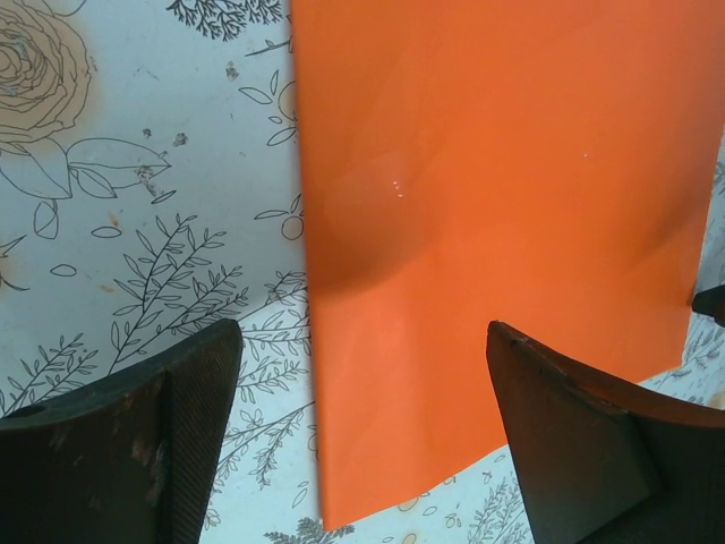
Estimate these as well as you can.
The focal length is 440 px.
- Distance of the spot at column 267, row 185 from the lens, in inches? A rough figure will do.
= 6
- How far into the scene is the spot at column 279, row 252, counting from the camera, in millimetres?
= 155
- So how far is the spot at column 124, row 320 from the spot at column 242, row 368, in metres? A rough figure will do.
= 0.04
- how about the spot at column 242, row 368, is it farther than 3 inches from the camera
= Yes
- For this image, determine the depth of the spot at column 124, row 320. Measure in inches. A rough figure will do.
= 5
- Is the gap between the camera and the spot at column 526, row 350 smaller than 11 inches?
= Yes
